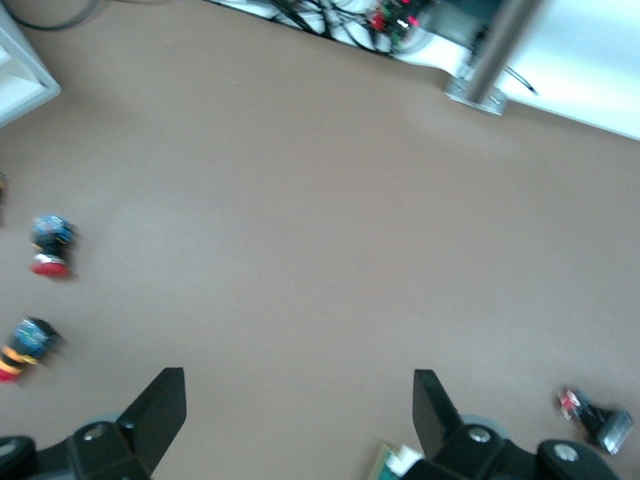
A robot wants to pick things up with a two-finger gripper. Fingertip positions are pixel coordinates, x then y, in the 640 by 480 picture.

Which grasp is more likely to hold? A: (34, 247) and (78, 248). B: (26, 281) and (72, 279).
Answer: A

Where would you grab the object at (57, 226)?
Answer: [[34, 248], [80, 245]]

